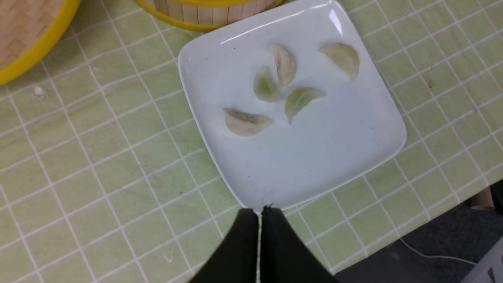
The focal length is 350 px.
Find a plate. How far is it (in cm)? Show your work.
Position in the image: (281, 166)
Endpoints: (253, 16), (329, 190)
Size in the image = sqrt((329 - 253)^2 + (190 - 16)^2) = 190 px
Real size ≈ 23.7 cm
Distance from the camera = focal length * real size / size in the image = 350 * 23.7 / 190 = 43.7 cm
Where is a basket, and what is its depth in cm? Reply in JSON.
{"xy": [196, 15], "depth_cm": 42.1}
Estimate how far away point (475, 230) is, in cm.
121.5
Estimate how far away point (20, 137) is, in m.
0.407
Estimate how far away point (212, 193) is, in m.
0.419
